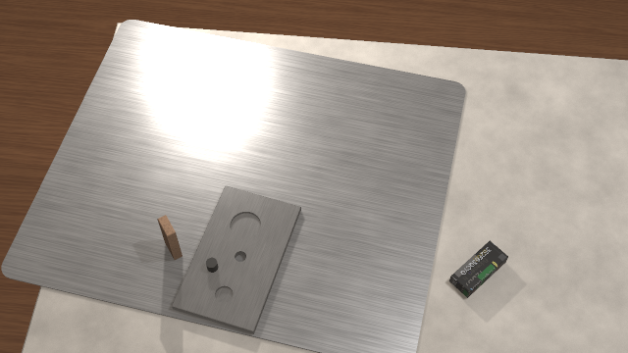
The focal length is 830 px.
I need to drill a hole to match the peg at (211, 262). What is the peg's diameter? around 12 millimeters
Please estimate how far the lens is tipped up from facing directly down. around 32 degrees
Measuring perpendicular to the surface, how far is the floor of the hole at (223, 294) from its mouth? around 4 millimeters
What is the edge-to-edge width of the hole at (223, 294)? around 19 millimeters
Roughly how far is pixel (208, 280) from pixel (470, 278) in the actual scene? around 278 millimeters
